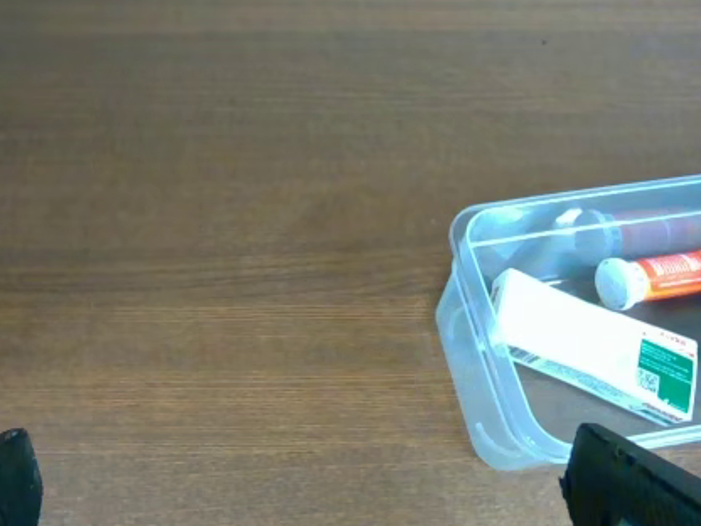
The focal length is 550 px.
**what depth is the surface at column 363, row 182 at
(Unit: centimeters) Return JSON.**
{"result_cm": 42.0}

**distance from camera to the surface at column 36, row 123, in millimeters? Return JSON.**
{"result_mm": 422}

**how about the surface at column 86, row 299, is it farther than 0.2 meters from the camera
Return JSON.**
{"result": true}

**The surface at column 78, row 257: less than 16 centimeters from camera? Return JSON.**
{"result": false}

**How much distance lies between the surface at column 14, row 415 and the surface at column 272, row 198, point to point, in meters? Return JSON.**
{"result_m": 0.221}

